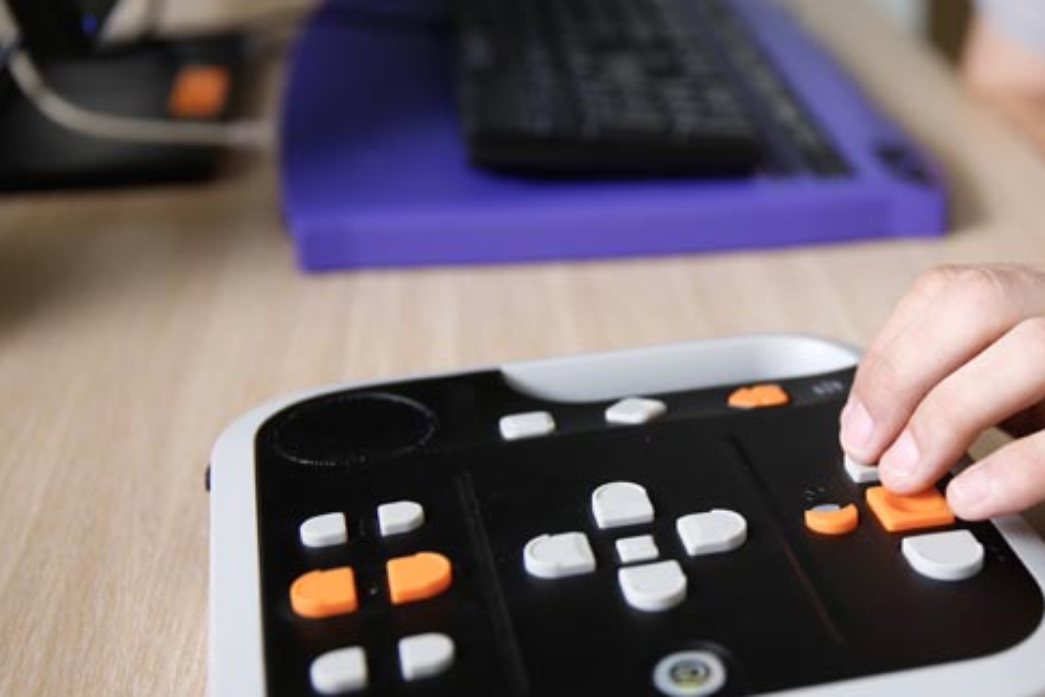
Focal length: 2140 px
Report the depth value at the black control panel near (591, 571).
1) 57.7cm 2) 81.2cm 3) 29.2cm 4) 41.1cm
1) 57.7cm
